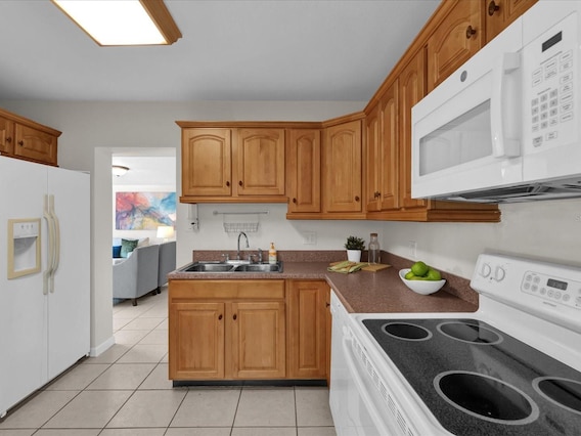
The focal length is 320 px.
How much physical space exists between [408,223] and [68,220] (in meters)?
2.74

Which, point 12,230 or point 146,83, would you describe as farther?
point 146,83

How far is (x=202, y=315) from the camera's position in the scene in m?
2.42

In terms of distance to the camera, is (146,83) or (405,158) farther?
(146,83)

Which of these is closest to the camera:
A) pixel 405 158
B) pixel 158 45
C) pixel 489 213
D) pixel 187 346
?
pixel 489 213

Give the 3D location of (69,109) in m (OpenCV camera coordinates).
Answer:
(-2.10, -1.03, 3.05)

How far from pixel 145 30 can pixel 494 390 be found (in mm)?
2168

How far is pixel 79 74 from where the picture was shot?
249 centimetres

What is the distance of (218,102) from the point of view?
3058mm

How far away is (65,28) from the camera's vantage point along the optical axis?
1900 mm

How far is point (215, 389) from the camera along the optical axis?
244 cm

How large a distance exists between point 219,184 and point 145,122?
1.02 metres

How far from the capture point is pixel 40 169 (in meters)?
2.34

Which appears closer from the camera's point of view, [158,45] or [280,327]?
[158,45]

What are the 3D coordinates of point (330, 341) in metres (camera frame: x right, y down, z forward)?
(0.28, 0.86, 2.26)

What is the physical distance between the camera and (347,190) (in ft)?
8.81

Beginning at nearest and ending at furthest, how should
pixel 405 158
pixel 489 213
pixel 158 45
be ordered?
1. pixel 489 213
2. pixel 405 158
3. pixel 158 45

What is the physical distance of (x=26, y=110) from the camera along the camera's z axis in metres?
3.05

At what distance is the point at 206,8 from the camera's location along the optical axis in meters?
1.73

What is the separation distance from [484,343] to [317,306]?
54.3 inches

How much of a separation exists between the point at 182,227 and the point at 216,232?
32 cm

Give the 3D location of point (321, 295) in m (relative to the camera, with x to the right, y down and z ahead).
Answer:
(0.23, 0.57, 2.41)

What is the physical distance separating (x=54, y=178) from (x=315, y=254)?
2.23 m
